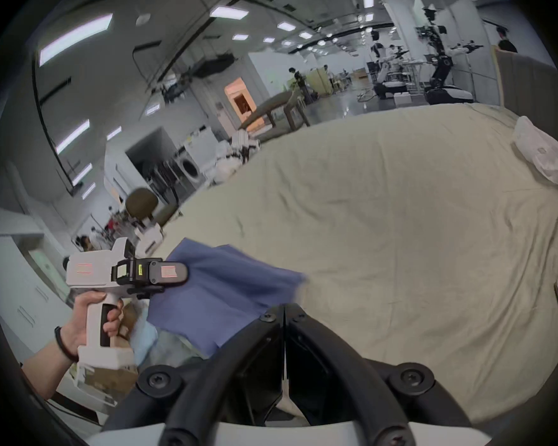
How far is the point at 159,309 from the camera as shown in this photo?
0.21 meters

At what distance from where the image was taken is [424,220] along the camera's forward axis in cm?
23.5

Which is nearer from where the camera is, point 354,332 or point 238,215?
point 354,332

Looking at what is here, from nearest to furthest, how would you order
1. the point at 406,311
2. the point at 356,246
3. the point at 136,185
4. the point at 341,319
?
the point at 406,311
the point at 341,319
the point at 356,246
the point at 136,185

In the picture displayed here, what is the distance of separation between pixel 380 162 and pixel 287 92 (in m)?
1.58

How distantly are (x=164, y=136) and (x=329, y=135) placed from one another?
7868mm

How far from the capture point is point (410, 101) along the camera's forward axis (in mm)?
2041

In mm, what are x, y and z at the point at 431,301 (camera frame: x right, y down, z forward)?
(188, 97, 154)

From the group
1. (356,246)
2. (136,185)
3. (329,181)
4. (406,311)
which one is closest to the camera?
(406,311)

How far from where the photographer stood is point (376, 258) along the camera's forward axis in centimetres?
24.0

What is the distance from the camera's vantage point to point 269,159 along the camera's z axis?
823 mm

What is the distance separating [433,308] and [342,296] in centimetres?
12.6

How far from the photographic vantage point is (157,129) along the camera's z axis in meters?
5.58

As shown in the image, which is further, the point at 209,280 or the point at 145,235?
the point at 145,235

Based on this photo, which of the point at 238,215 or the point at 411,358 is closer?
the point at 411,358

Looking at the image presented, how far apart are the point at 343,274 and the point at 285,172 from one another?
445 mm

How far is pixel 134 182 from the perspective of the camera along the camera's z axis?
5.17 meters

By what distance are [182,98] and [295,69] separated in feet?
16.07

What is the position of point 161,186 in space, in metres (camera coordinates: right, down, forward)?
(-5.031, -1.556, 6.581)

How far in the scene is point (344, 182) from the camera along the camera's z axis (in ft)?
1.35

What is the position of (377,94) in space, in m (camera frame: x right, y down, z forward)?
(2.038, -2.747, 2.771)

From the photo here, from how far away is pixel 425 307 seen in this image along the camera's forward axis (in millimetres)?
155

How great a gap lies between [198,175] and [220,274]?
2823mm
